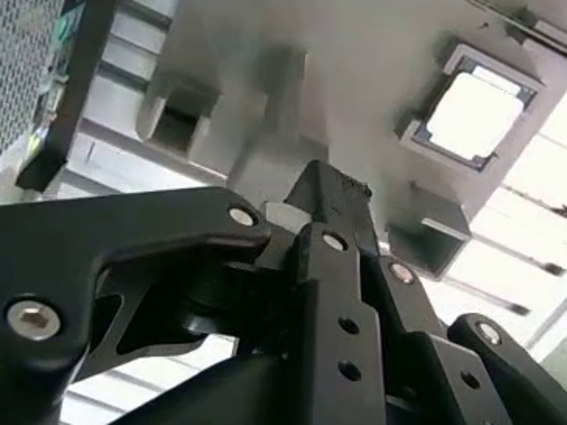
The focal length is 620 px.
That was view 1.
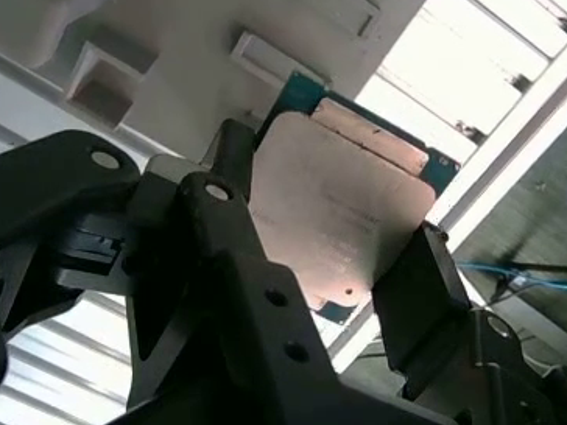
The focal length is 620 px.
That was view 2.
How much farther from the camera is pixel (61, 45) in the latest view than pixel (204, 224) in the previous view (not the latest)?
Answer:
9.4 inches.
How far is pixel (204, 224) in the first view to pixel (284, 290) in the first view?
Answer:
0.7 inches.
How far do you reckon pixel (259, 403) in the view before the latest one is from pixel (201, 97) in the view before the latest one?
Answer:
11.3 inches.
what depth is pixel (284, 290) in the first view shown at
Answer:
4.4 inches.
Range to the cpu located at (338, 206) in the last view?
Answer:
5.7 inches.
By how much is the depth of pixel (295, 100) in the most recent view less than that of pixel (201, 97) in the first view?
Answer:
8.4 inches.
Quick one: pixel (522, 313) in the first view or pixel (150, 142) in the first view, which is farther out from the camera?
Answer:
Pixel (522, 313) in the first view.
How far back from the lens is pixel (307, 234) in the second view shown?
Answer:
5.8 inches.
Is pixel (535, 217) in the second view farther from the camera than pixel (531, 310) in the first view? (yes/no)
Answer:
Yes.
